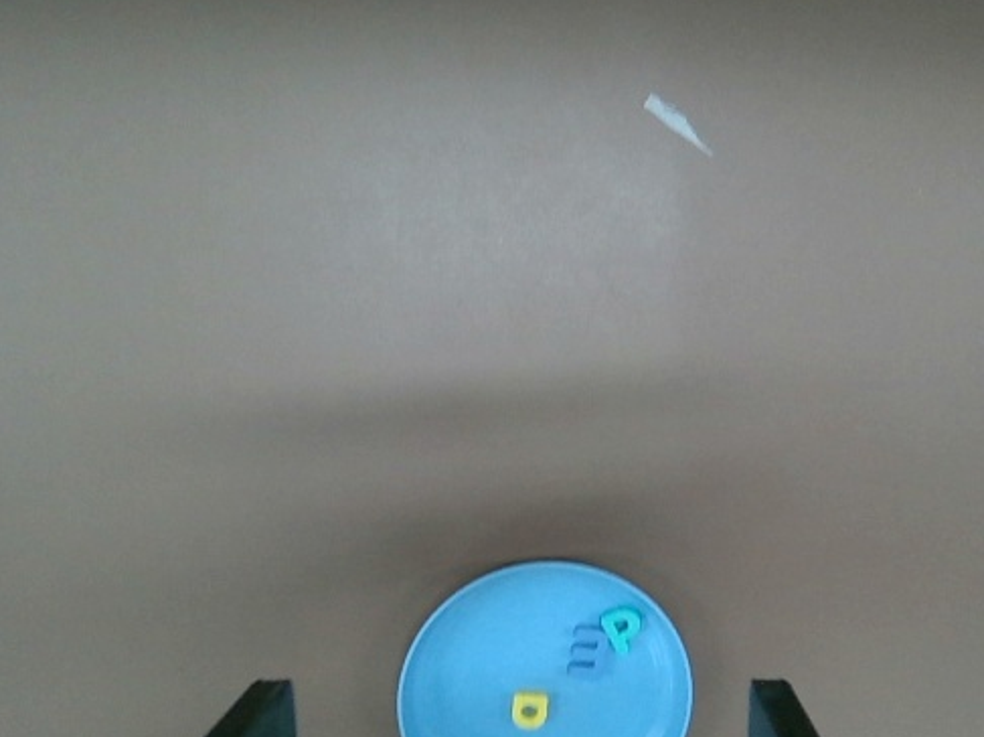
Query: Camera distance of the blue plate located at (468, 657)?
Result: around 0.536m
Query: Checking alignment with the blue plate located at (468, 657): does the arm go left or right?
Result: left
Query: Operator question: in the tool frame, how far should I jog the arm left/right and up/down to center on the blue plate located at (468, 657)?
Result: 0.062m left and 0.145m down
